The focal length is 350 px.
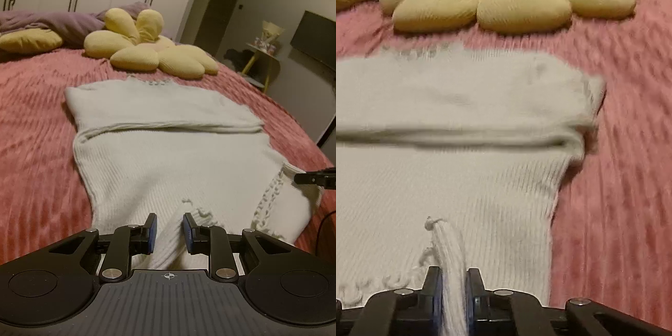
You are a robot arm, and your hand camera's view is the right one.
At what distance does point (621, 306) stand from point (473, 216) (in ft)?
0.390

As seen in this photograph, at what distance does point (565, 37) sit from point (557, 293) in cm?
42.7

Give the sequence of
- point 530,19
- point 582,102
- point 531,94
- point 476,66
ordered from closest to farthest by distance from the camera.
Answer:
point 582,102 < point 531,94 < point 476,66 < point 530,19

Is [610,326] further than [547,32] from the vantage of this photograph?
No

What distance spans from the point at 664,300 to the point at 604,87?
248mm

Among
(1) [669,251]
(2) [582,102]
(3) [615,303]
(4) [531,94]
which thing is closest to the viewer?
(3) [615,303]

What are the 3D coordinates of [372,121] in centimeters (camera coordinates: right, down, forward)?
(-13.1, -4.9, 33.5)

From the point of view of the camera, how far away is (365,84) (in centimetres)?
42.6

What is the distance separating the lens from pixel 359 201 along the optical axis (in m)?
0.263

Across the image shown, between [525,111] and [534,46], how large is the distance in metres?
0.196

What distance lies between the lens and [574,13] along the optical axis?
57.9cm

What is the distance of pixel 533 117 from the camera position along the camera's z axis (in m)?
0.329

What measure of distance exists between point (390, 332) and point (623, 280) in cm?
16.6

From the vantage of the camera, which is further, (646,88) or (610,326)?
(646,88)

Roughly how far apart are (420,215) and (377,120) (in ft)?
0.456

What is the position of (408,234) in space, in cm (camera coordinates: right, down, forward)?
(-6.6, 4.6, 23.6)

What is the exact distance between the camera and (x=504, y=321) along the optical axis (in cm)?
9.0

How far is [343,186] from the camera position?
0.908 feet

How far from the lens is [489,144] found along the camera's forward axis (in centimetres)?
31.0

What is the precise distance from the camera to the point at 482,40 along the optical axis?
1.726 ft

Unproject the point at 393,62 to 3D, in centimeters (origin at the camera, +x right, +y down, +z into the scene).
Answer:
(-15.4, -15.3, 47.3)

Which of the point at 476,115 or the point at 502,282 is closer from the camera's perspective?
the point at 502,282

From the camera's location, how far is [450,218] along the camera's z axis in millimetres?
246
